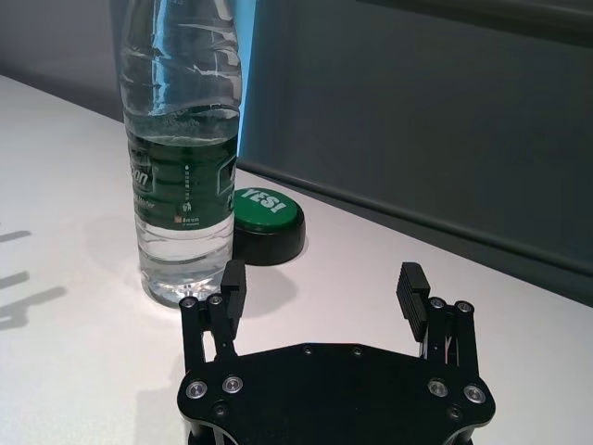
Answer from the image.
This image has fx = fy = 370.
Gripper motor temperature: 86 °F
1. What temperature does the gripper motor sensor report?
86 °F
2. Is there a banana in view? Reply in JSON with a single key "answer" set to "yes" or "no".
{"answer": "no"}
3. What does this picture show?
A black two-fingered gripper reaches over a white surface where a partly filled clear bottle stands beside a round button, with a dark grey panel behind them.
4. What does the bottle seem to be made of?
It seems to be made of clear plastic.
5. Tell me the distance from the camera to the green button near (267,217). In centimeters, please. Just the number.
30.5
